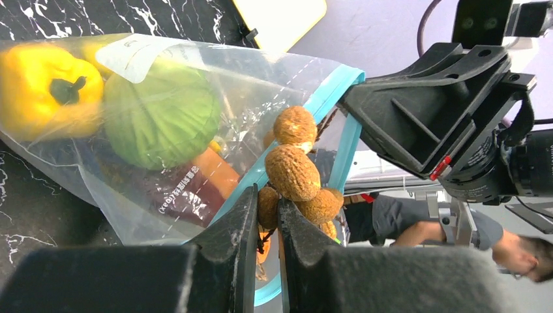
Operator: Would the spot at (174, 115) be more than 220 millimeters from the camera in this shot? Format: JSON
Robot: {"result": false}
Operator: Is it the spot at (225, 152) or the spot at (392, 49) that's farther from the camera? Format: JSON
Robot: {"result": "spot at (392, 49)"}
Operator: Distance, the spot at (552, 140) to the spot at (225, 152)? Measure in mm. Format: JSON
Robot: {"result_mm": 248}
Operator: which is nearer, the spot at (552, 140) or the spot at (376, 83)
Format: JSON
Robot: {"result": "spot at (376, 83)"}
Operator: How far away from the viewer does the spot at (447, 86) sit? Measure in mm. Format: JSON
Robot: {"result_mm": 190}
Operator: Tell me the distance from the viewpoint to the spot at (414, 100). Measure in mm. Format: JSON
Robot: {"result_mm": 187}
